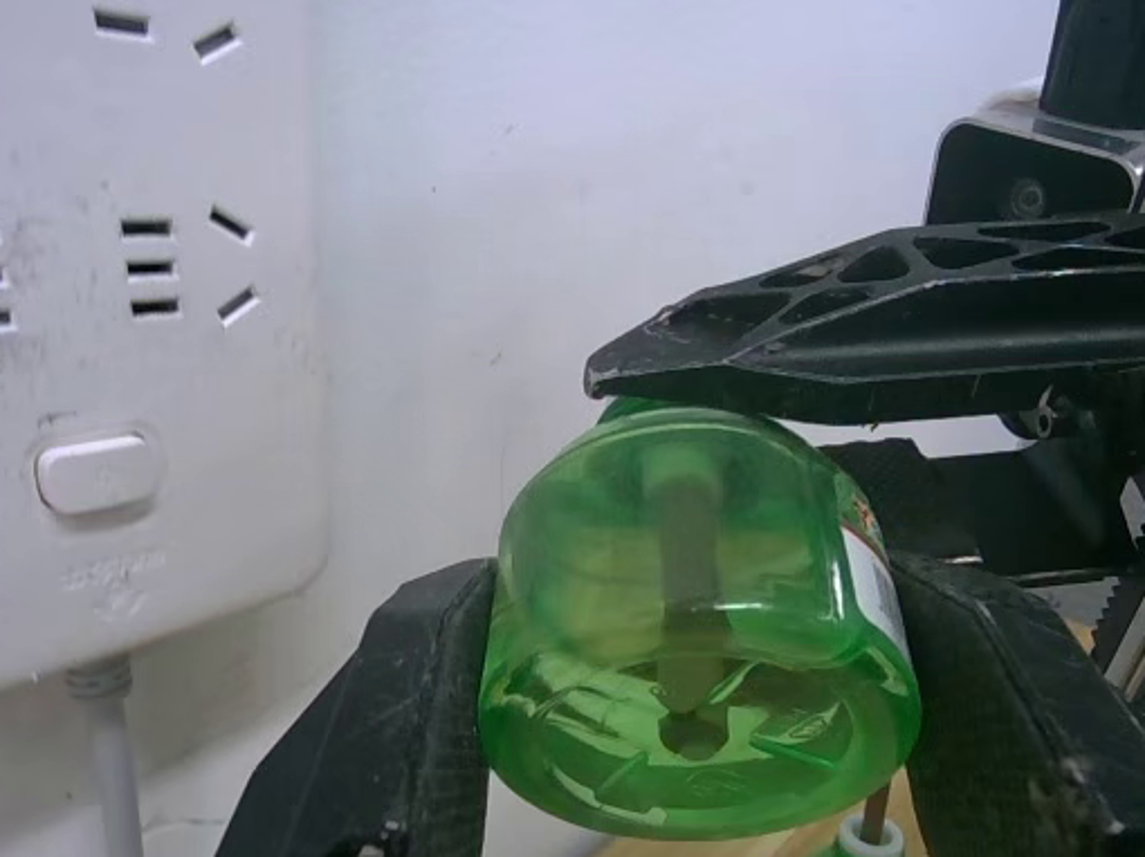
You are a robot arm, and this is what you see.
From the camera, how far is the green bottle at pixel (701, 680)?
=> roughly 7.9 centimetres
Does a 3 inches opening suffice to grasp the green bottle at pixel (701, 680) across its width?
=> yes
